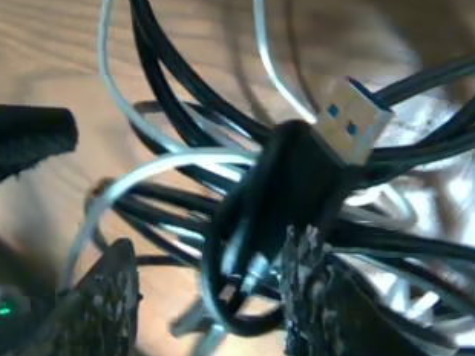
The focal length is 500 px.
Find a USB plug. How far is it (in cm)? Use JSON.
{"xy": [356, 121], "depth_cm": 9.8}
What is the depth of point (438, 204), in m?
0.152
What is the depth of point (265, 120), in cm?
19.1
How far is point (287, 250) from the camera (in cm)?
9.1
